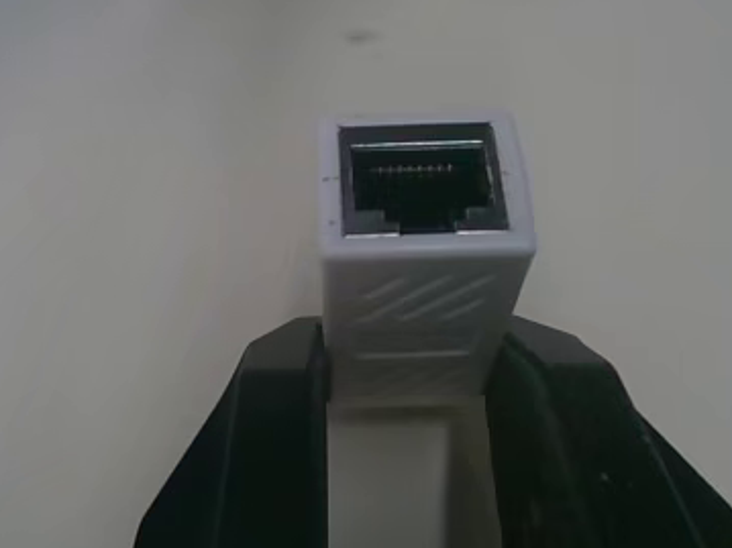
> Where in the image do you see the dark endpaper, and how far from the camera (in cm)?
I can't answer that: there isn't a dark endpaper in the photo.
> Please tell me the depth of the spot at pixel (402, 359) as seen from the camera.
I'd say 9.2 cm.
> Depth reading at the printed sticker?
There isn't a printed sticker in this view.
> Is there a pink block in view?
Nope.
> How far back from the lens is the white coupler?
Close to 7.8 cm.
